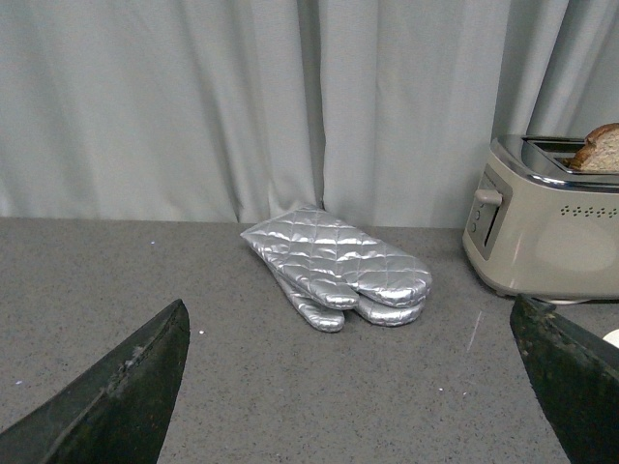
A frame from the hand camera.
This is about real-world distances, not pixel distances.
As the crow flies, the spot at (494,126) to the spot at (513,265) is 24 cm.
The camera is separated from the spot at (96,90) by 57 cm.
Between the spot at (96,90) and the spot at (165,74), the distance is 11 cm.
